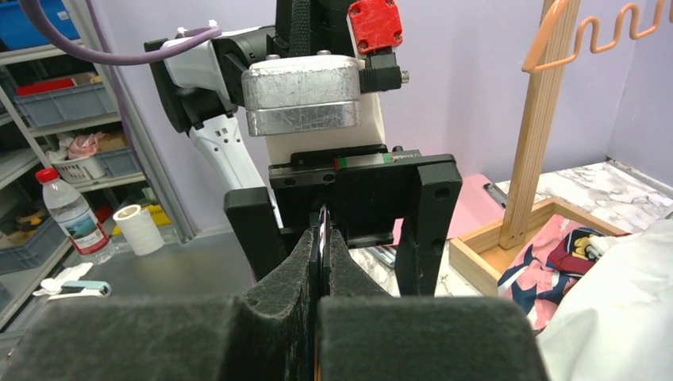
Where along the depth axis is the spot at pixel (147, 237), counting from the camera?
(A) 29.7 inches
(B) 47.1 inches
=> (A)
What's the length of the vector from the spot at pixel (193, 197) to the spot at pixel (93, 267)?
(A) 10.5 inches
(B) 23.1 inches
(C) 50.8 inches
(D) 111.7 inches
=> (A)
Give the depth of the spot at pixel (48, 109) relative to the camera.
(A) 144.7 inches
(B) 17.0 inches
(C) 70.8 inches
(D) 34.6 inches
=> (C)
I'd like to know which is nearer the camera: the spot at pixel (616, 255) or the spot at pixel (317, 89).
(A) the spot at pixel (616, 255)
(B) the spot at pixel (317, 89)
=> (B)
